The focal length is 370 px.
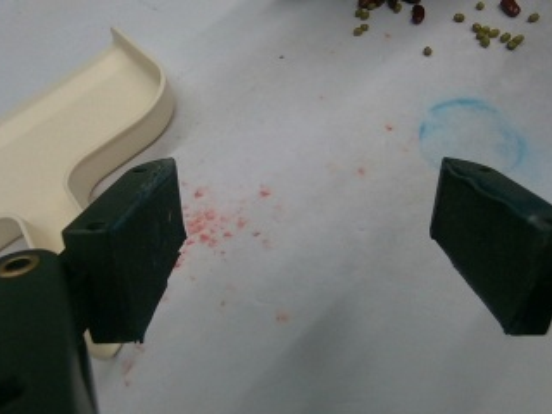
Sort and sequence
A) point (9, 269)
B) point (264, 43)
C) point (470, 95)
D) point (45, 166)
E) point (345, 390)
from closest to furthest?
point (9, 269) < point (345, 390) < point (470, 95) < point (45, 166) < point (264, 43)

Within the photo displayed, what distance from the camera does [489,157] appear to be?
0.532 ft

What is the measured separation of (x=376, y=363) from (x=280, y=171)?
93mm

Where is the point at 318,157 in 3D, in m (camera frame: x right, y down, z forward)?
(0.020, -0.024, 0.179)

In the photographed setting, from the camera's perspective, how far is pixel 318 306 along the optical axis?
14.3 cm

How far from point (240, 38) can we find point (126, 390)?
205 millimetres

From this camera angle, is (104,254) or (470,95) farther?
(470,95)

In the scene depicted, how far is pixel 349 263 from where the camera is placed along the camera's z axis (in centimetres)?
14.9

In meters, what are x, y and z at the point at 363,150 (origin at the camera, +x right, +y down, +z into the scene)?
(0.041, -0.027, 0.176)

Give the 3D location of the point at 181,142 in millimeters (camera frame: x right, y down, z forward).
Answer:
(-50, -35, 200)

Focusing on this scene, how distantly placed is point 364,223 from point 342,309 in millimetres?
38

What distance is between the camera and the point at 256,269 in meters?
0.155

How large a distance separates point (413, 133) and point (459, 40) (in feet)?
0.239

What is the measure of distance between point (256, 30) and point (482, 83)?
0.459 ft

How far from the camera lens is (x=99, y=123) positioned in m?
0.219

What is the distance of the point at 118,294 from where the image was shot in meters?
0.076

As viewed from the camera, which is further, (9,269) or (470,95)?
(470,95)

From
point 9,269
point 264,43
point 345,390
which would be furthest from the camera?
point 264,43

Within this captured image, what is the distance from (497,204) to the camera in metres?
0.079

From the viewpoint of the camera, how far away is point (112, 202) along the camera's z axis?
84 mm

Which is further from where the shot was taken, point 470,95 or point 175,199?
point 470,95

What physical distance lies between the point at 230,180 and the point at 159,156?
0.146ft

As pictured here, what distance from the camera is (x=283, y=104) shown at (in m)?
0.201
